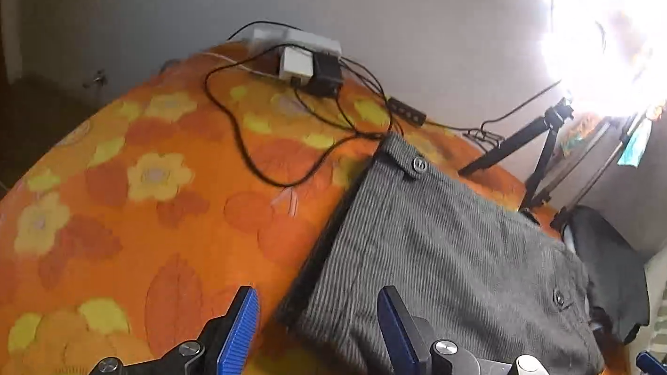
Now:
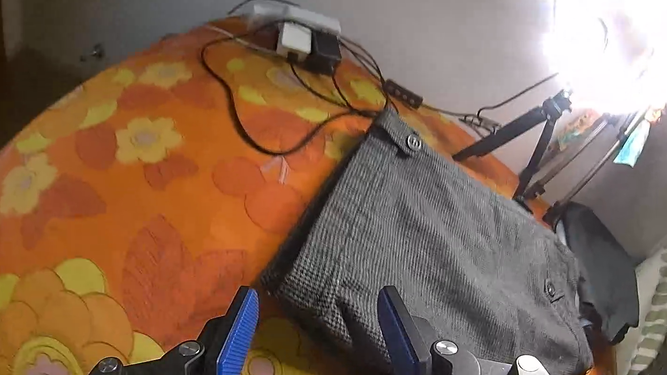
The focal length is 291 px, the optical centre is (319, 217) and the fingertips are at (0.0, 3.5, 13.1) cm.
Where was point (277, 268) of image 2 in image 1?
[292, 302]
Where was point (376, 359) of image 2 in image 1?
out of view
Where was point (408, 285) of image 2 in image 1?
[418, 309]
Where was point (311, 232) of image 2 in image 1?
[324, 266]
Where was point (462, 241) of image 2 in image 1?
[470, 259]
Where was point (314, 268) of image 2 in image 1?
[328, 301]
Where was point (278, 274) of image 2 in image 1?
[294, 308]
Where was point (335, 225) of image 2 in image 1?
[347, 256]
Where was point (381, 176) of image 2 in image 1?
[389, 202]
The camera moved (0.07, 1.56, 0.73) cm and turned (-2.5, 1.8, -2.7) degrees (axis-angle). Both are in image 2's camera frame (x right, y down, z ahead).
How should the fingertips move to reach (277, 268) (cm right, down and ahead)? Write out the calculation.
In image 1: (292, 302)
Lens distortion: too large to triangulate
Depth by eye ≈ 19.2 cm
Right of the camera = (x − centre x) × depth / focal length = (277 − 319) × 19.2 / 291 = -2.8 cm
Down from the camera = (y − centre y) × depth / focal length = (268 − 217) × 19.2 / 291 = 3.4 cm
Offset = (right, down, depth) − fingertips = (-2.8, 3.4, 19.2) − (0.0, 3.5, 13.1) = (-2.8, -0.1, 6.1) cm
Between the fingers? no
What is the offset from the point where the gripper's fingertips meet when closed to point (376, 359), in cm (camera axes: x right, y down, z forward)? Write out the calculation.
In image 1: out of view, so can't triangulate
Depth by eye ≈ 15.8 cm
Right of the camera ≈ 3.4 cm
Down from the camera ≈ 8.6 cm
Offset = (right, down, depth) − fingertips = (3.4, 8.6, 15.8) − (0.0, 3.5, 13.1) = (3.4, 5.1, 2.7) cm
Between the fingers? no
